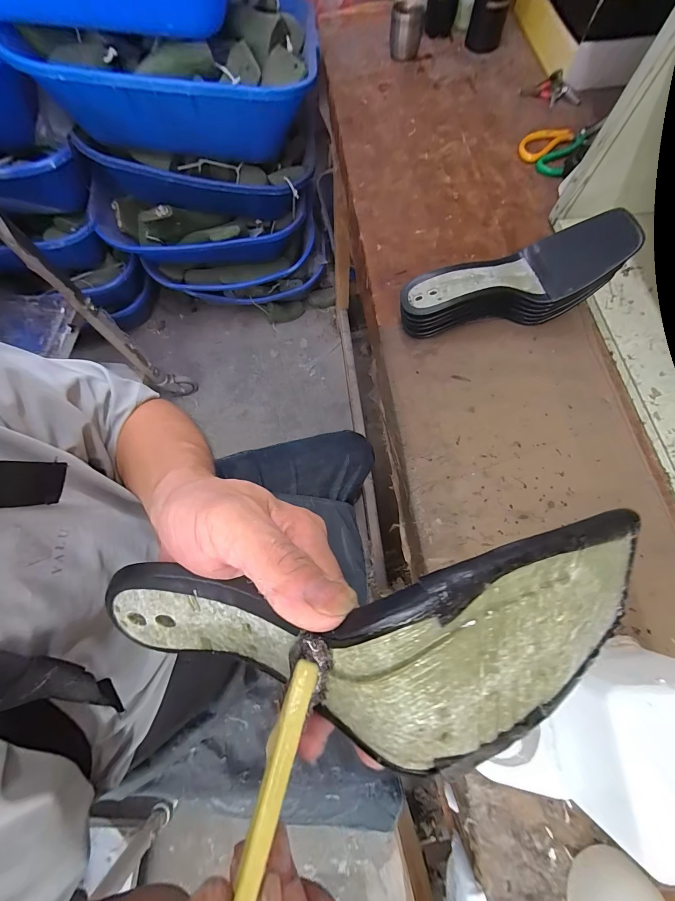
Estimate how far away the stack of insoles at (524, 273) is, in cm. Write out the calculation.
Opposite edges: (401, 324), (644, 241)
True size ≈ 31.7 cm
Size in the image = √((644 - 401)² + (324 - 241)²) = 257 px
Focal length ≈ 320 px
Depth = focal length · true size / size in the image = 320 · 31.7 / 257 = 39.5 cm
